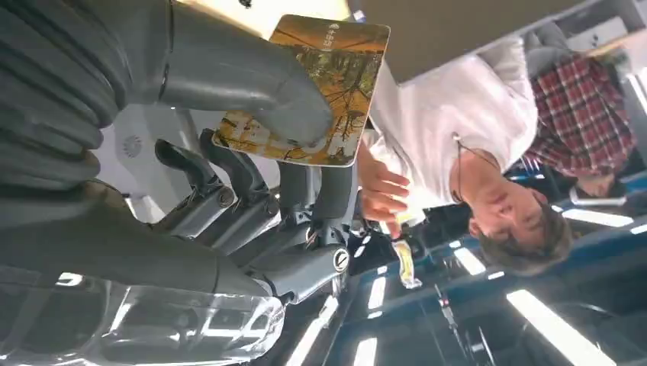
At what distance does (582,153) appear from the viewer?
176.6cm
